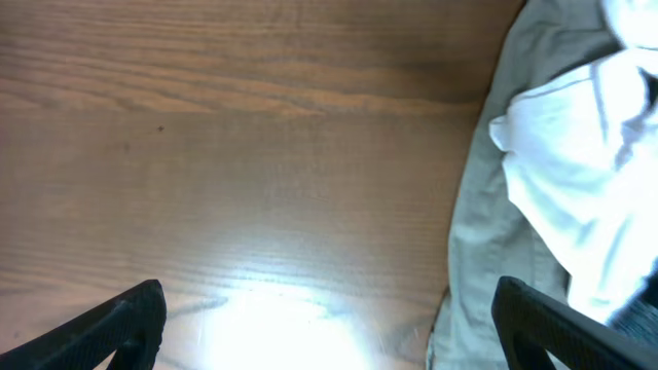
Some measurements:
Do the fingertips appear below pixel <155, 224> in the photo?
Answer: Yes
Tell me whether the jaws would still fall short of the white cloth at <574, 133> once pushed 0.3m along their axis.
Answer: No
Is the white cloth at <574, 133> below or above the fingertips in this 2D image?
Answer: Above
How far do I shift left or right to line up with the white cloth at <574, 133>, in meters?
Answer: 0.198 right
